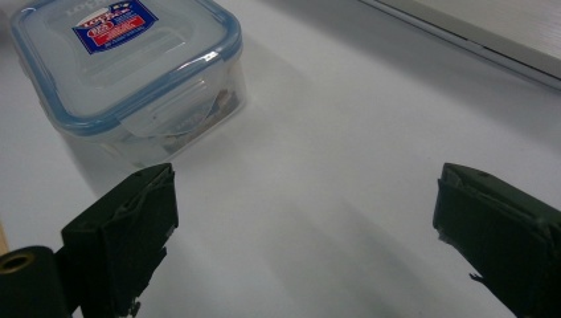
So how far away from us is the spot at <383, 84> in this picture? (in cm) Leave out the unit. 18
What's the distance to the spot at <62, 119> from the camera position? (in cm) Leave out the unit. 12
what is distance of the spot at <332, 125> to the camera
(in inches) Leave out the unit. 7
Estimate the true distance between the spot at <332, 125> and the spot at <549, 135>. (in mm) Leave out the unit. 110
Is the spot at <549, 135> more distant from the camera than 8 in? no
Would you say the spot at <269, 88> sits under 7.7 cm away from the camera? no
